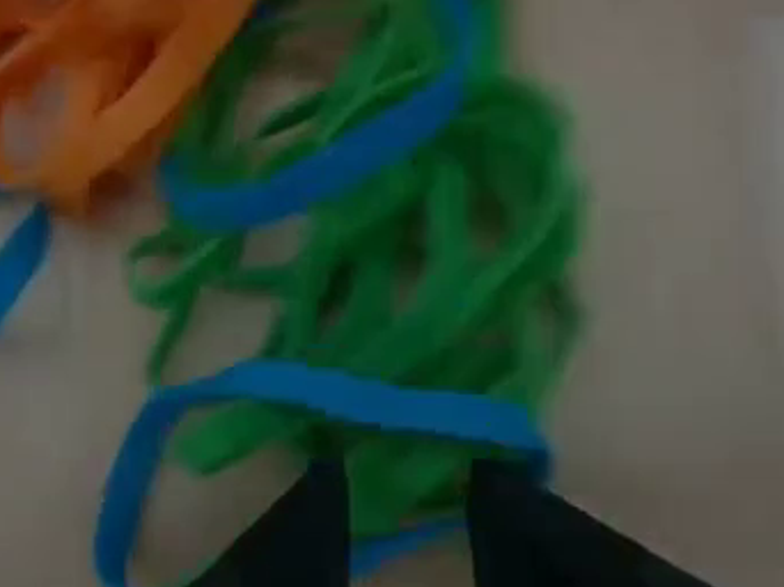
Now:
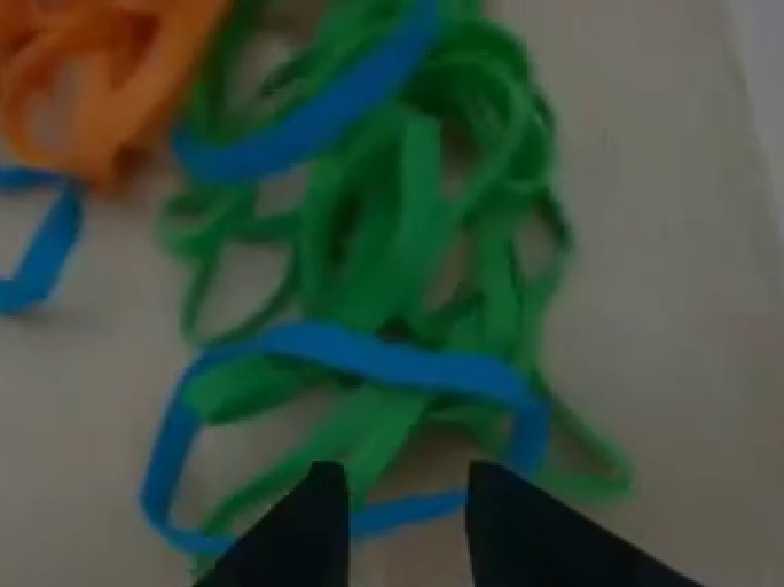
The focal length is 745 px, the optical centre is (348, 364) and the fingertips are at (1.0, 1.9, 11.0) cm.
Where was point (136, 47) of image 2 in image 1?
[131, 64]
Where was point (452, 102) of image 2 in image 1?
[477, 168]
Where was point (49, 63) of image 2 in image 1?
[31, 68]
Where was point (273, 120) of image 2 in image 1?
[274, 166]
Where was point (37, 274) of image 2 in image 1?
out of view
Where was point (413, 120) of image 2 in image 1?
[431, 183]
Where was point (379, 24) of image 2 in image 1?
[402, 76]
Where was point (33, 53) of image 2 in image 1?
[15, 55]
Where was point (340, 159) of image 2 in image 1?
[344, 216]
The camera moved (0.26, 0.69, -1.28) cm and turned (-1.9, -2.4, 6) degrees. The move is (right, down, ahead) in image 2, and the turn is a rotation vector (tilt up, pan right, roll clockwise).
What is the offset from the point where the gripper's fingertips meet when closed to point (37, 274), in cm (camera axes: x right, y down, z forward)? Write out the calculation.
Same point in image 1: out of view, so can't triangulate
Estimated depth ≈ 14.6 cm
Right of the camera = (x - centre x) * depth / focal length = (37 - 348) * 14.6 / 745 = -6.1 cm
Down from the camera = (y - centre y) * depth / focal length = (274 - 364) * 14.6 / 745 = -1.8 cm
Offset = (right, down, depth) - fingertips = (-6.1, -1.8, 14.6) - (1.0, 1.9, 11.0) = (-7.1, -3.7, 3.6) cm
Would the fingertips close on that exact spot? no
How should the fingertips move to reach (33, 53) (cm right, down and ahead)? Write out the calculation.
Same point in image 1: (15, 55)
Lens distortion: small
Without the rotation = (15, 55) rotated by (1.9, 2.4, -6) degrees = (16, 67)
Parallax in x = 16 - 33 = -17 px
Pixels from centre = 16 - 348 = -332 px
Depth = (focal length * move right - pixels from centre * move ahead) / parallax = (745 * 0.26 - (-332) * (-1.28)) / (-17) = (193.7 - 424.96) / (-17) = -231.26 / (-17) = 13.6 cm
Right of the camera = (x - centre x) * depth / focal length = (33 - 348) * 13.6 / 745 = -5.8 cm
Down from the camera = (y - centre y) * depth / focal length = (53 - 364) * 13.6 / 745 = -5.7 cm
Offset = (right, down, depth) - fingertips = (-5.8, -5.7, 13.6) - (1.0, 1.9, 11.0) = (-6.8, -7.6, 2.6) cm
Would the fingertips close on that exact spot? no
